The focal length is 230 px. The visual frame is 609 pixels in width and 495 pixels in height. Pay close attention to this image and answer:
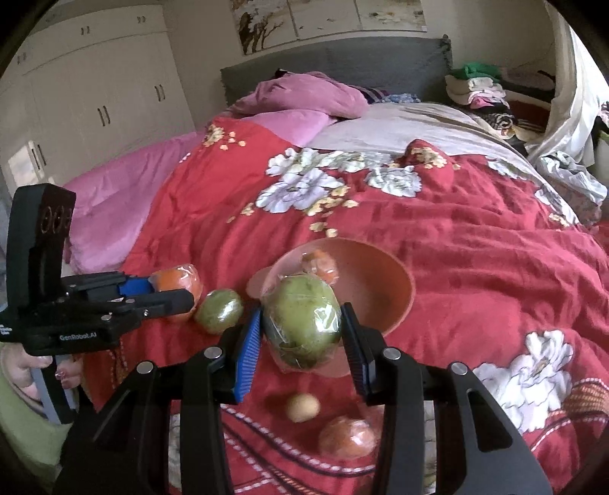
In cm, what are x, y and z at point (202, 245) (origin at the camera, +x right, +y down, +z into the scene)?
(-15.6, -1.0, 34.5)

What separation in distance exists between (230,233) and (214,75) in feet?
8.43

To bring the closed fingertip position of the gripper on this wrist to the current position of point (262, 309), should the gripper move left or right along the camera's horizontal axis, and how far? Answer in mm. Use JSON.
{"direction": "left", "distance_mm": 20}

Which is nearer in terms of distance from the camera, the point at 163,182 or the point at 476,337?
the point at 476,337

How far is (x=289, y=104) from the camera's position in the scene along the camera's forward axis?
30.70 inches

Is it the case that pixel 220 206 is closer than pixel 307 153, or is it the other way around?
pixel 220 206

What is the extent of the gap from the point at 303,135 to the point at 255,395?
708 mm

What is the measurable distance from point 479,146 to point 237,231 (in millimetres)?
744

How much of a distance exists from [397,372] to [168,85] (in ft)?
10.17

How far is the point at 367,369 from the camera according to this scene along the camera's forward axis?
72mm

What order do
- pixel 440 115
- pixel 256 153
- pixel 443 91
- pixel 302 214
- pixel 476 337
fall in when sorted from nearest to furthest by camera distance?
pixel 476 337, pixel 302 214, pixel 256 153, pixel 440 115, pixel 443 91

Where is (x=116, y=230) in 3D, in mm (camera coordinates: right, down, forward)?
(-380, -43, 368)

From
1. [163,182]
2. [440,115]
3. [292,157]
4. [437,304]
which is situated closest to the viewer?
[437,304]

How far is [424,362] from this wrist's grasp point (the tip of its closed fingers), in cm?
11.0

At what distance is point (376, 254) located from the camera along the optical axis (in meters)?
0.24

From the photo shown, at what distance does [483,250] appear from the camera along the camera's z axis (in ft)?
0.66

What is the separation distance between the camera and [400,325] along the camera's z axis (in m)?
0.18

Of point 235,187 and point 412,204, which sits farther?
point 235,187

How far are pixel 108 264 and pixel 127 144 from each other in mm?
2145

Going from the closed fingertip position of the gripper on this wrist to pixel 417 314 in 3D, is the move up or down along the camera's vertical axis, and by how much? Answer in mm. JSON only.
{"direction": "down", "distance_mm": 20}

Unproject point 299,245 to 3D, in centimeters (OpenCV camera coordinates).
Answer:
(-0.3, -0.7, 30.2)

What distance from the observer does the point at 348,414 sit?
5.69 inches

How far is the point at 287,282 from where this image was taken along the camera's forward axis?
11.5 cm

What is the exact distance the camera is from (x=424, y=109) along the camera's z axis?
3.360ft

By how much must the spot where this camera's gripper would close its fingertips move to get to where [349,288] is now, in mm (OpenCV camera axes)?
(48, 2, 106)

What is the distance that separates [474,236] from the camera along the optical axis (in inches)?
9.13

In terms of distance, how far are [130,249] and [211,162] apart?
0.25 metres
